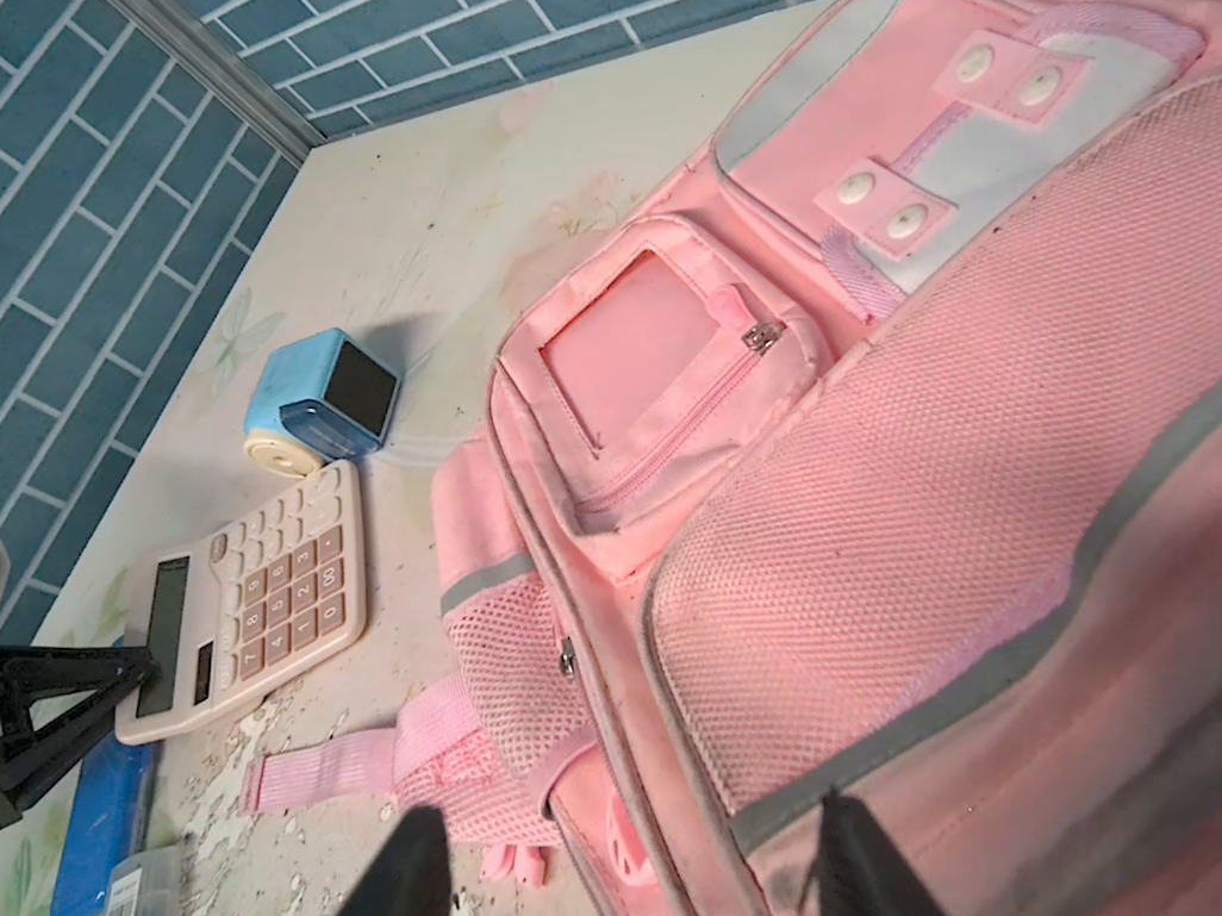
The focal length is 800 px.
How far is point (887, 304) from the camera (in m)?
0.26
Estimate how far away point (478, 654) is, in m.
0.31
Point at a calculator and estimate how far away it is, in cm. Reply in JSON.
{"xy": [247, 603], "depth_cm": 46.5}
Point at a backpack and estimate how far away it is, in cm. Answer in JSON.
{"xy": [1104, 463], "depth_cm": 17.2}
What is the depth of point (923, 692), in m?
0.17
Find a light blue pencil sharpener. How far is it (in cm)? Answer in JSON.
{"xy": [326, 390], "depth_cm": 46.9}
